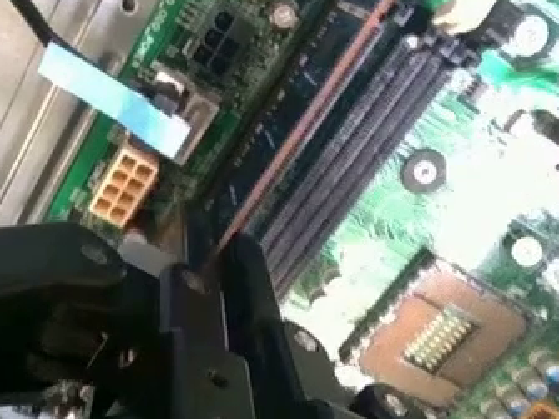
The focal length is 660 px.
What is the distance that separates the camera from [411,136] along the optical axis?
0.178 metres

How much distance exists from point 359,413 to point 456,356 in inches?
4.05

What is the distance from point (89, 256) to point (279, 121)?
0.060 meters

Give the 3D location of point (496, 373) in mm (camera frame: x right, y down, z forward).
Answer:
(67, 51, 212)

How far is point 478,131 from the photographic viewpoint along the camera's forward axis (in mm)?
180

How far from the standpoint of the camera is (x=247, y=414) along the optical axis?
8.5cm

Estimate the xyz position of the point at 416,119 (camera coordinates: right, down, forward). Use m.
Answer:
(0.033, -0.022, 0.171)

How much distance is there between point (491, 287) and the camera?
0.199 m

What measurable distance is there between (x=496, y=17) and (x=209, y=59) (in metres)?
0.062

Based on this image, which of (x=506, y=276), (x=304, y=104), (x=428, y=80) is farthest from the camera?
(x=506, y=276)

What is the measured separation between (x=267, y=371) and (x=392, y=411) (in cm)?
2.3

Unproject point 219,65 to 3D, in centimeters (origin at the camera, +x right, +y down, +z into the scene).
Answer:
(-1.4, -3.3, 15.4)

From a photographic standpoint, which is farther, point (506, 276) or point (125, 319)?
point (506, 276)

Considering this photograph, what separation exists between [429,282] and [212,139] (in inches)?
3.00

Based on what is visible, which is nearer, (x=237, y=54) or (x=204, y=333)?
(x=204, y=333)

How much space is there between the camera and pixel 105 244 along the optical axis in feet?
0.368

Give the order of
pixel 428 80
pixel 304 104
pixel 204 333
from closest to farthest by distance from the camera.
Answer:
pixel 204 333
pixel 304 104
pixel 428 80

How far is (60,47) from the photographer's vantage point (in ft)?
0.468

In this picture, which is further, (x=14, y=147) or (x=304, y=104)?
(x=14, y=147)

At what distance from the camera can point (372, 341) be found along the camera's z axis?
200 mm

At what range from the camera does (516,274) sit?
19.9 centimetres

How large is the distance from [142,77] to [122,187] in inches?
1.07

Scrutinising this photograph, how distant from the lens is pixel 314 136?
0.169m
